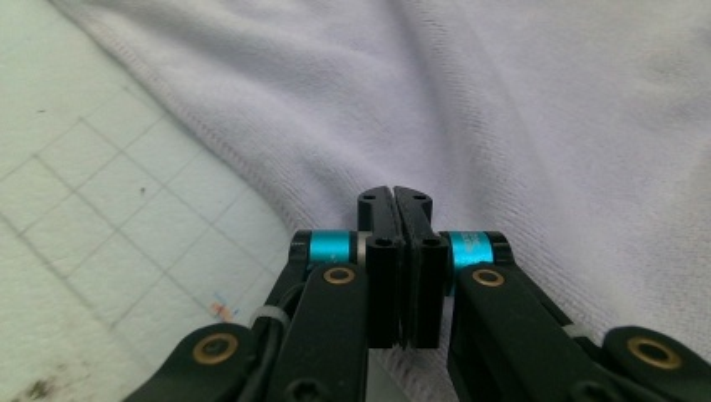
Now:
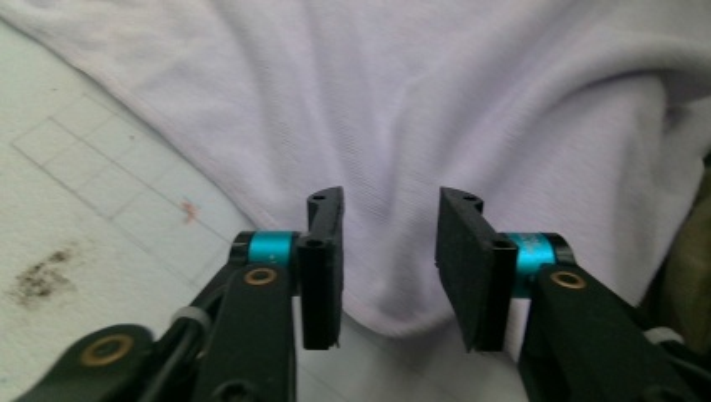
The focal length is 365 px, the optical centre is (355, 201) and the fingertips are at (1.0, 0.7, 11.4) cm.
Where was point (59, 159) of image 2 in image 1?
[45, 223]
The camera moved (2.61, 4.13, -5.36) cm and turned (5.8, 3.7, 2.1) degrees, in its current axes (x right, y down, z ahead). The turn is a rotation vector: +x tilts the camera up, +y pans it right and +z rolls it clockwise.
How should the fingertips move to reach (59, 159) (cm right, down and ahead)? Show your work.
Same point in image 1: (45, 223)
Lens distortion: small
With the camera's turn undone = (45, 223) rotated by (-5.8, -3.7, -2.1) degrees = (-1, 276)
Disparity in y = 276 − 159 = 117 px
Pixels from centre = 276 − 201 = 75 px
Depth = (focal length × move down − pixels from centre × move ahead) / disparity = (365 × 4.13 − 75 × (-5.36)) / 117 = (1507.45 − (-402)) / 117 = 1909.45 / 117 = 16.3 cm
Right of the camera ≈ -13.4 cm
Down from the camera ≈ -1.9 cm
Offset = (right, down, depth) − fingertips = (-13.4, -1.9, 16.3) − (1.0, 0.7, 11.4) = (-14.4, -2.6, 4.9) cm
If I closed now, would that point be between the fingertips? no
